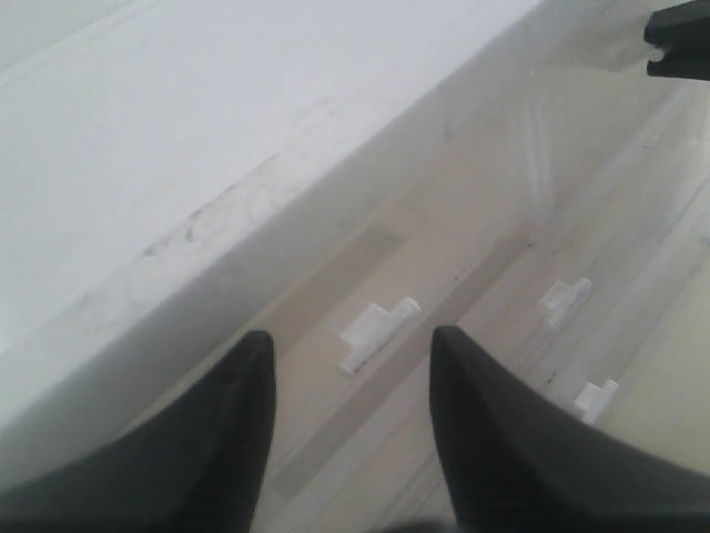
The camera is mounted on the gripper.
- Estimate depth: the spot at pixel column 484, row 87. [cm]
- 14.7 cm.
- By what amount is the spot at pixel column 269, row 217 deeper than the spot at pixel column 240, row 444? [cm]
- 2.6 cm.
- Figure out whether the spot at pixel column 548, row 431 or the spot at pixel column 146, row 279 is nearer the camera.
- The spot at pixel column 548, row 431.
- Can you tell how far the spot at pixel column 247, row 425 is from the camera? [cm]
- 9.2 cm.
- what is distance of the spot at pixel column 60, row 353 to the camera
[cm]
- 9.6 cm.
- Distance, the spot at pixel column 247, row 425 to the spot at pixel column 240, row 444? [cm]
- 0.5 cm.
